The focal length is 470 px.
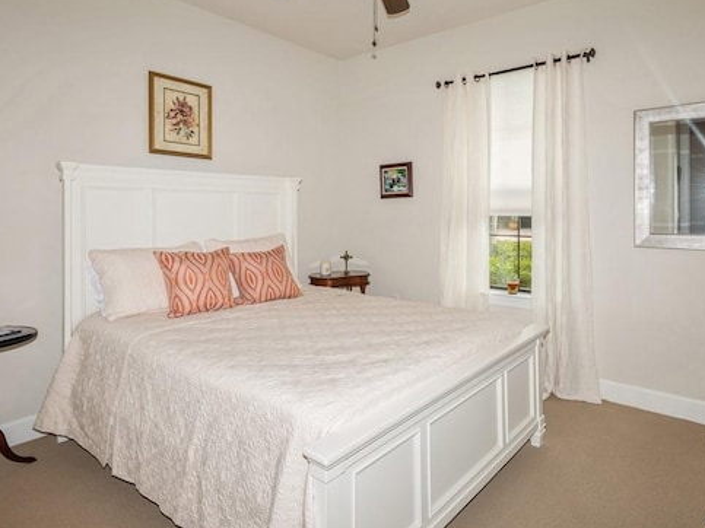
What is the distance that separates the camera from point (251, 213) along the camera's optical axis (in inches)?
151

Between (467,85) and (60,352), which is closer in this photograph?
(60,352)

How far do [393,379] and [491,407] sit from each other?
2.39 ft

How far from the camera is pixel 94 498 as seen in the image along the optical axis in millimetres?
2309

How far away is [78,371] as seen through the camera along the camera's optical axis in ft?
8.74

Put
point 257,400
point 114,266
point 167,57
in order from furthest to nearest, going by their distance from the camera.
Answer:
point 167,57 → point 114,266 → point 257,400

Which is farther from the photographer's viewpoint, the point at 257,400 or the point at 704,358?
the point at 704,358

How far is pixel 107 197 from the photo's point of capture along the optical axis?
3041 mm

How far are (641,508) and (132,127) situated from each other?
3661 mm

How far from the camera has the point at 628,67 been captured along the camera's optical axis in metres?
2.98

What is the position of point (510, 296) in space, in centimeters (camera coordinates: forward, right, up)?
(368, 128, -26)

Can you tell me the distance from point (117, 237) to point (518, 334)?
2.54 m

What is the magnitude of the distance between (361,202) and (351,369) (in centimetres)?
301

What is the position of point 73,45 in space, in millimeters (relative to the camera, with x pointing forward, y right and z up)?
(2974, -1700, 1341)

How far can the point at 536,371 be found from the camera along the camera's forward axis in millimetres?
2544

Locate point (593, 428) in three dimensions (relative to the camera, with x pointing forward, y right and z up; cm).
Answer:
(280, 150, -102)

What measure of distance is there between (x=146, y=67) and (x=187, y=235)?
3.88ft

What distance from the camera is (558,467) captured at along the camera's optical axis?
2.39 m

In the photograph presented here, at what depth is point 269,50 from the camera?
407 cm

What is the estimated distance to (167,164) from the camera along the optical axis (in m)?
3.47

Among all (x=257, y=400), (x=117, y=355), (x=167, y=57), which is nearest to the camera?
(x=257, y=400)

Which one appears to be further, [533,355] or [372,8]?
[372,8]

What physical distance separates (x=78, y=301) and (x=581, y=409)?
129 inches
